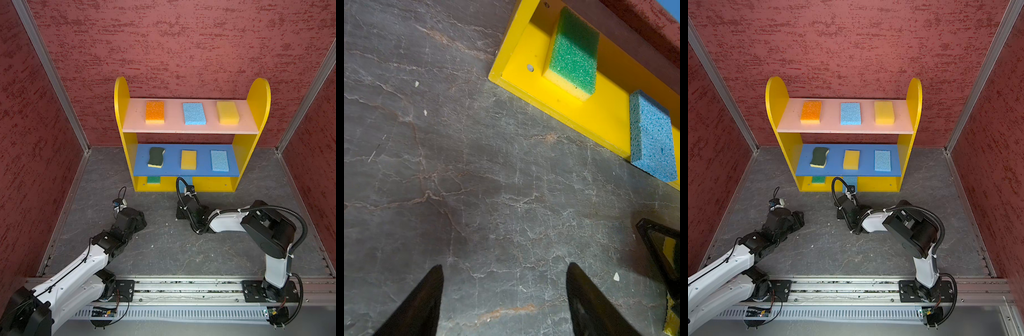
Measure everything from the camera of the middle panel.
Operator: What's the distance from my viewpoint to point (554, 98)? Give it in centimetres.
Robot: 24.0 cm
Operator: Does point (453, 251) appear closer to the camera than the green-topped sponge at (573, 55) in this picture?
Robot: Yes
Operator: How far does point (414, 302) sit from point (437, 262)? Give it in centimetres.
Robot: 8.7 cm
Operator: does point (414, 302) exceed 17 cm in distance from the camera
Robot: No
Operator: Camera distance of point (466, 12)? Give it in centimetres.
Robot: 23.1 cm
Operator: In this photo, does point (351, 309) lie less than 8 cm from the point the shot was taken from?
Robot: No
